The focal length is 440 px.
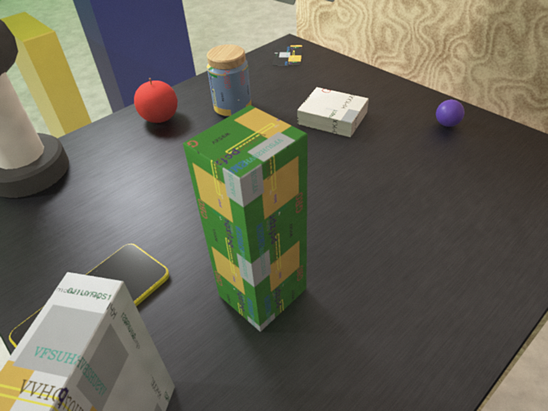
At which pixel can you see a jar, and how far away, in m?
(229, 79), 0.666 m

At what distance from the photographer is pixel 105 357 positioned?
276 millimetres

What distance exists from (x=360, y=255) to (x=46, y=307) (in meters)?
0.333

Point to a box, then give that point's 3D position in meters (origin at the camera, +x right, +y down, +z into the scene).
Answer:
(333, 111), at (0.091, -0.143, 0.669)

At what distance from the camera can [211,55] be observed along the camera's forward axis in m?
0.663

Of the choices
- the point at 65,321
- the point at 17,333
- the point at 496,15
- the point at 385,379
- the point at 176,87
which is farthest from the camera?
the point at 176,87

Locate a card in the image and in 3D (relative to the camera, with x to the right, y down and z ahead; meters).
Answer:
(287, 55), at (0.027, -0.297, 0.867)

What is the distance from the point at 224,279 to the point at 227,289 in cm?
1.5

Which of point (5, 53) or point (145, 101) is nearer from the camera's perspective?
point (5, 53)

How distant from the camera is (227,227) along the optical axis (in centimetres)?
35.5

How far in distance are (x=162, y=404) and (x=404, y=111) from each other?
21.83 inches

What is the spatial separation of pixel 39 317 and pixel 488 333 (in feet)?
1.281

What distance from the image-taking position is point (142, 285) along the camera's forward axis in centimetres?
47.6

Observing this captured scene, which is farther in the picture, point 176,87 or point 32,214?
point 176,87

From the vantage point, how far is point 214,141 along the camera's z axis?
32.8 centimetres

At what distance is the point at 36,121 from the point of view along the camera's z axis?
2376 millimetres

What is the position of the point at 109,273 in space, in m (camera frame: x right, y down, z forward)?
(-0.185, 0.076, 0.490)

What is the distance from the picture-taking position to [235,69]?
663 mm

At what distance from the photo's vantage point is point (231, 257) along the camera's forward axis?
1.266 feet

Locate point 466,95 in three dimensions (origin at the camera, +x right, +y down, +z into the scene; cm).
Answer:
(33.1, -18.8, 74.8)
